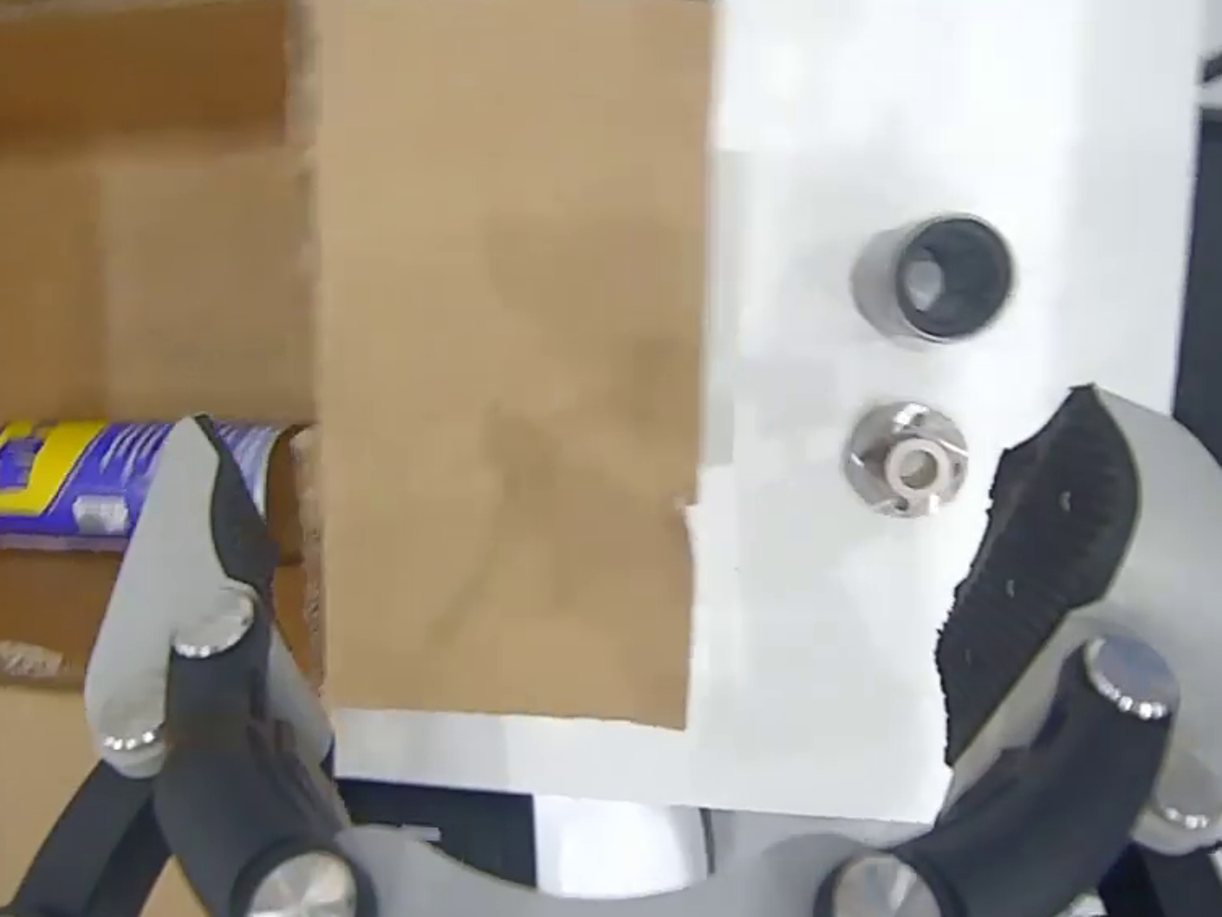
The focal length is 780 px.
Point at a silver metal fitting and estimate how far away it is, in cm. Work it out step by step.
Location: (905, 456)
Edges: (845, 459), (967, 459)
Span in the image = 967 - 845 = 122 px
Real span ~ 5.9 cm
Distance = focal length * real span / span in the image = 780 * 5.9 / 122 = 37.7 cm
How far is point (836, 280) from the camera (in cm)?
37.7
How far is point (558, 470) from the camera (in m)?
0.24
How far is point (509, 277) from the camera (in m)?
0.23
